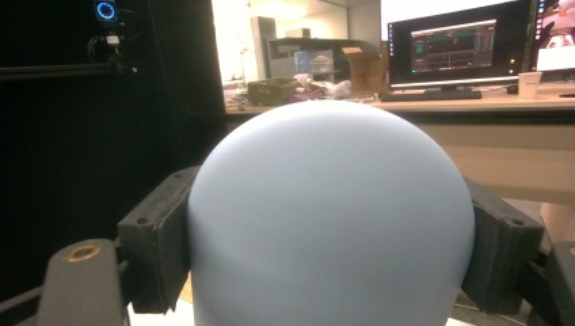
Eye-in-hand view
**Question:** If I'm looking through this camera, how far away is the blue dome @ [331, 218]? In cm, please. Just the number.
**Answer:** 6.7

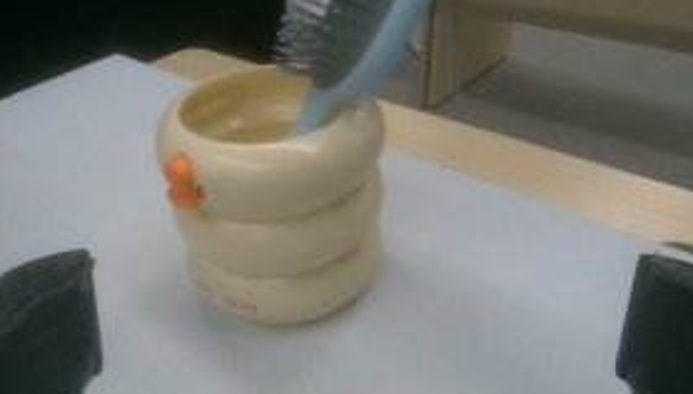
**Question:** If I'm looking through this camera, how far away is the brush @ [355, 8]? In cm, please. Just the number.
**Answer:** 21.0

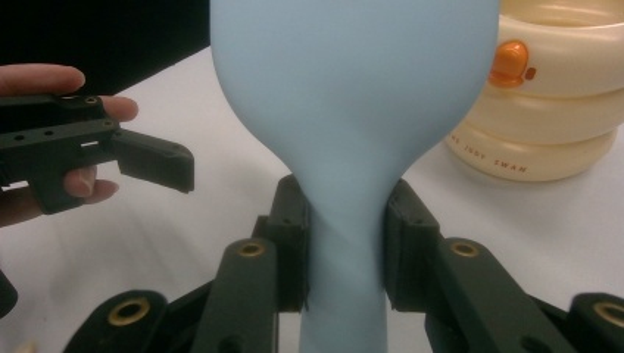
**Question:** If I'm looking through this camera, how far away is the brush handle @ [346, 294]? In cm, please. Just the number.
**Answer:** 7.7

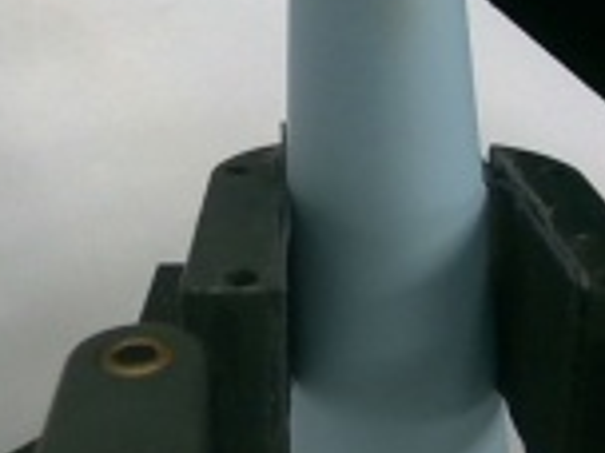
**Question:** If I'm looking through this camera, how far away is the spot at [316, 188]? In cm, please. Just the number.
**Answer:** 9.5

